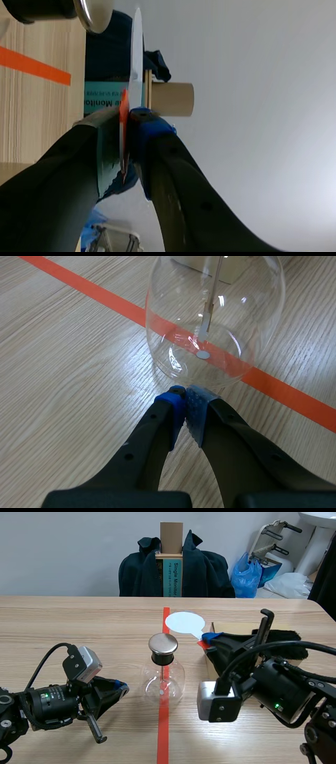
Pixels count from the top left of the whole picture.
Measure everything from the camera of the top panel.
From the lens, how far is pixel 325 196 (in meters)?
1.66

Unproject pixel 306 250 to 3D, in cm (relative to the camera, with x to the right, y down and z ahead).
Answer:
(104.9, 93.9, 220.7)

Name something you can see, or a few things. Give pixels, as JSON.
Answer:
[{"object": "paddle", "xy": [135, 48]}]

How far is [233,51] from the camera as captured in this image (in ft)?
3.49

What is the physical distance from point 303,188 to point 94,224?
1.38 m

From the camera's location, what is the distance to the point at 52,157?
0.08m

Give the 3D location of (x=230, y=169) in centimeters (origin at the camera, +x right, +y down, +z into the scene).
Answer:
(33.5, 23.3, 155.1)

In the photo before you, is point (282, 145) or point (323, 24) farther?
point (282, 145)

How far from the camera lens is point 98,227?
2.05 metres

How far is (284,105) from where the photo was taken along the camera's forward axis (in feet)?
3.99

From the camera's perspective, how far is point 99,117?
4.28 inches

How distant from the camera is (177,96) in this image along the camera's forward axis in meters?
0.63

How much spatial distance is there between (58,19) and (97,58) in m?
0.43

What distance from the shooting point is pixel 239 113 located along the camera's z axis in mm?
1264

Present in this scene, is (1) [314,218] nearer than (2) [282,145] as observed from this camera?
No

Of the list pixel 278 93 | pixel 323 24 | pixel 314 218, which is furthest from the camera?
pixel 314 218

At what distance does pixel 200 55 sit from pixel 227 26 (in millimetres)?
147

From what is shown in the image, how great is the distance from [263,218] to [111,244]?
117.3 centimetres
